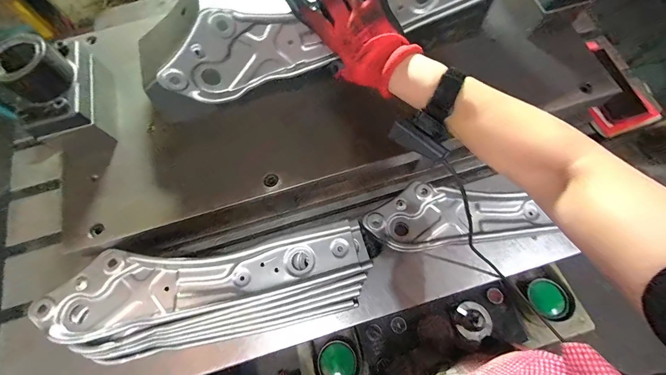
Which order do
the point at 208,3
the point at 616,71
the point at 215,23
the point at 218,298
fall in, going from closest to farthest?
the point at 215,23
the point at 218,298
the point at 616,71
the point at 208,3

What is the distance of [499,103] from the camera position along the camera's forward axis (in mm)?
306

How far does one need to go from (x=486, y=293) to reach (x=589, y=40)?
579 millimetres

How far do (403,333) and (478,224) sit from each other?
0.862ft

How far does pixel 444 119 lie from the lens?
1.075 feet

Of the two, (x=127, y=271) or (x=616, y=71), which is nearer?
(x=127, y=271)

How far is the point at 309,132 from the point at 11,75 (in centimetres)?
39.4

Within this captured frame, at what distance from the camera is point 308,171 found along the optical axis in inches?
21.20

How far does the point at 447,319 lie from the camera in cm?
59.1

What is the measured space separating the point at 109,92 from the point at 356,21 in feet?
1.346

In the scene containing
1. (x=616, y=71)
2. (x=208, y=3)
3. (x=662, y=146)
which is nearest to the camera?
(x=662, y=146)

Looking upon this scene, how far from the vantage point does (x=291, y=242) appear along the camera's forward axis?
0.432 meters

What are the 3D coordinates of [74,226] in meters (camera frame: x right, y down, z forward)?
(-0.363, 0.055, 0.421)

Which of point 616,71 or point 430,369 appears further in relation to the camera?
point 616,71

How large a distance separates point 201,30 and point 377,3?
0.691 ft

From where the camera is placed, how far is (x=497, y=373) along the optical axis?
266mm

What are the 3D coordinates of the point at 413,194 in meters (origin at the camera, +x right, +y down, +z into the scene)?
(0.138, 0.011, 0.518)

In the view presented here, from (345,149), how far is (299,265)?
0.217 metres

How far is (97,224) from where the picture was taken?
0.419 meters

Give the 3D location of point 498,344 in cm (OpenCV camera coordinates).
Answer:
(30.8, 29.2, 55.9)

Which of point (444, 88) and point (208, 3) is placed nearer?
point (444, 88)

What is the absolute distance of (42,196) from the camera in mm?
609

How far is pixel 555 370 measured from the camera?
23.6 centimetres
